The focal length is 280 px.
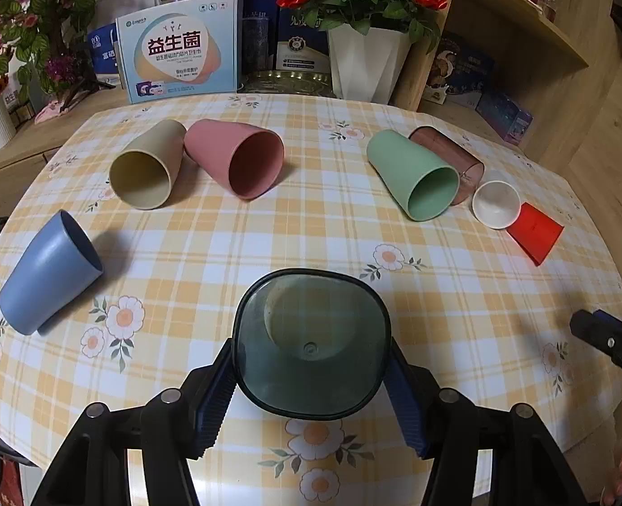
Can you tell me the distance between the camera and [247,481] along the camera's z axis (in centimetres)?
13.0

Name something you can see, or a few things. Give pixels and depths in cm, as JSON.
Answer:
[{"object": "checked tablecloth", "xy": [311, 241], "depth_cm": 25.3}, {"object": "box", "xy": [181, 47], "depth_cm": 41.1}, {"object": "translucent teal cup", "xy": [311, 345], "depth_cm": 9.2}, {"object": "white flower pot", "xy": [369, 61], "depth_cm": 41.0}]

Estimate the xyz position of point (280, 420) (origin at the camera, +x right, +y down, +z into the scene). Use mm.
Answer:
(-20, 111, 159)

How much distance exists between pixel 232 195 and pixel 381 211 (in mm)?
158

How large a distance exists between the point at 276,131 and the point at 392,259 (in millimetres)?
248

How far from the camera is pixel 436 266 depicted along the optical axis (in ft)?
0.835

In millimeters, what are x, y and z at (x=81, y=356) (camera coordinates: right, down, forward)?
(-189, 81, 157)

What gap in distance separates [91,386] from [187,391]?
6.25 inches

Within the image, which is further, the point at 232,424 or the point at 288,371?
the point at 232,424

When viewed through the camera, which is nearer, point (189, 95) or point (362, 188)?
point (362, 188)

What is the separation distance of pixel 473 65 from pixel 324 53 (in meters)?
0.448

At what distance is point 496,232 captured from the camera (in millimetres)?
302

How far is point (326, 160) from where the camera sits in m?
0.335

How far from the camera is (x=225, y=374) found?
9.1cm

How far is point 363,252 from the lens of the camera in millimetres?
252

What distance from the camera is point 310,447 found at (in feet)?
0.493

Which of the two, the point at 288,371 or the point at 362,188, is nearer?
the point at 288,371

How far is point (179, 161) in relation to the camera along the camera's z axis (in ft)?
0.862
